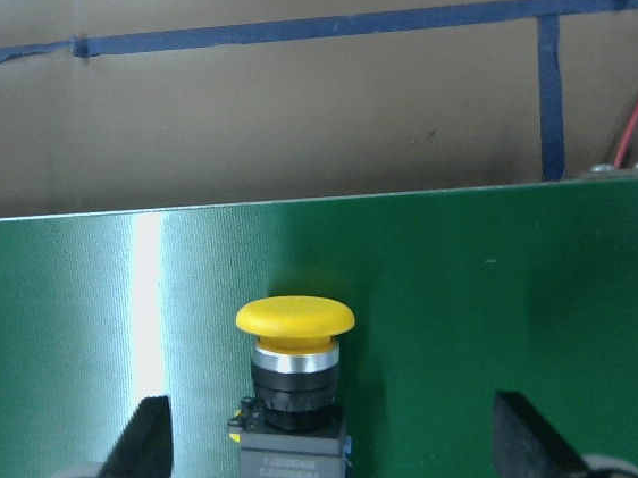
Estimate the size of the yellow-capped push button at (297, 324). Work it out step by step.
Actual span ~ 4.1 cm
Endpoints: (237, 324), (353, 324)
Span in pixels = 353 - 237 = 116 px
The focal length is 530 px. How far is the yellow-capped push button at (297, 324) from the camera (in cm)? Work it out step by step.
Distance from the camera = focal length * actual span / span in pixels = 530 * 4.1 / 116 = 18.7 cm
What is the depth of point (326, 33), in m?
0.265
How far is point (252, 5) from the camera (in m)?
0.270
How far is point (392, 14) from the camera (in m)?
0.260
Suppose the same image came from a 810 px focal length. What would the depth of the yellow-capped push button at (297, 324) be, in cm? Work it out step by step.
Distance from the camera = focal length * actual span / span in pixels = 810 * 4.1 / 116 = 28.6 cm
